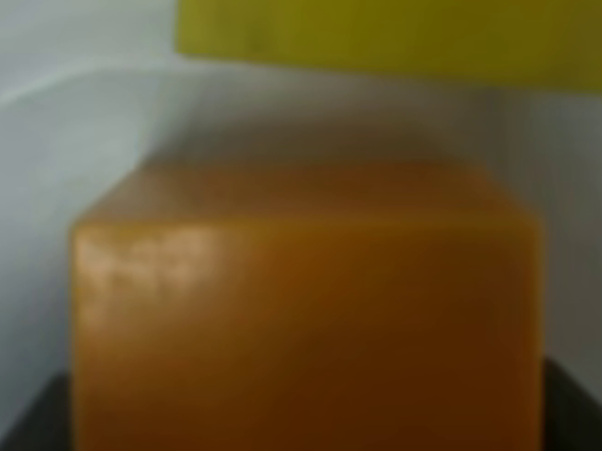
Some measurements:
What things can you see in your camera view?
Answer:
An orange block, part of a yellow object, and dark shapes at the bottom corners.
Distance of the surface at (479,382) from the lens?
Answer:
Approximately 10.1 centimetres
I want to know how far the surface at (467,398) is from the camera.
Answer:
Approximately 10.1 centimetres
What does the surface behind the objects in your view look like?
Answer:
It is a smooth, plain greyish surface.
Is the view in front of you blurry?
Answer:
Yes, it's quite blurry.
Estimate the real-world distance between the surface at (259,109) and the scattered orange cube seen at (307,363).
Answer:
Approximately 3.8 centimetres
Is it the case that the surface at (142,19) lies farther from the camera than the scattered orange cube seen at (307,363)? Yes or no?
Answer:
Yes
